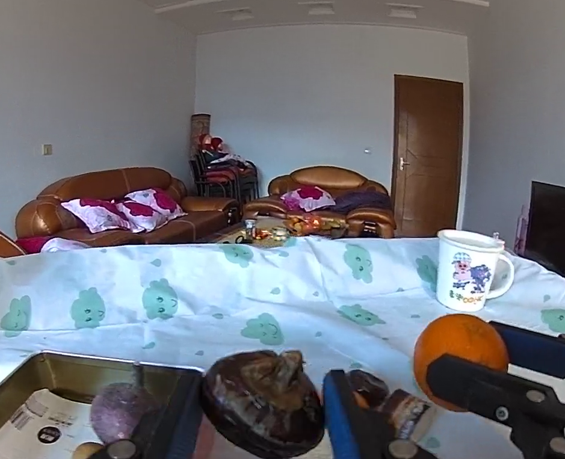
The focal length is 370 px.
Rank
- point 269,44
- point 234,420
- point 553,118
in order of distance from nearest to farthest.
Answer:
point 234,420 → point 553,118 → point 269,44

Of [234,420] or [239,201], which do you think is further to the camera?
[239,201]

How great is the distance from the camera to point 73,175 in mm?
2817

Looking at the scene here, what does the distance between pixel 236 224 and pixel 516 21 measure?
3473mm

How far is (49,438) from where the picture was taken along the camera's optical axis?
0.627 feet

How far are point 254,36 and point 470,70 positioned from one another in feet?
9.165

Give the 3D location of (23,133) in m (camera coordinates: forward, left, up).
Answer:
(2.252, 1.949, 0.823)

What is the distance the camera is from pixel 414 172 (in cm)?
430.4

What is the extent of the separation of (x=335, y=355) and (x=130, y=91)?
153.99 inches

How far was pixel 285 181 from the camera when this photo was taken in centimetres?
428.7

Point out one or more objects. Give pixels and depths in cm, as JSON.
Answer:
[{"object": "dark brown wrinkled fruit", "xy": [263, 405], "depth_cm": 9.6}, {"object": "purple fruit", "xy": [121, 409], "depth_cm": 18.5}]

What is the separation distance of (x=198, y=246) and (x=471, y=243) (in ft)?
1.261

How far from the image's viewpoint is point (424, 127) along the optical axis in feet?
13.779

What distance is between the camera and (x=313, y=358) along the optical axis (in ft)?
1.104

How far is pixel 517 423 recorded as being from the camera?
0.089 meters

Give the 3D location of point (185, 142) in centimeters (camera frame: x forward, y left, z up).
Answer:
(459.5, 124.4, 115.4)

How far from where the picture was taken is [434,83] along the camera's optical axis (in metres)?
4.082
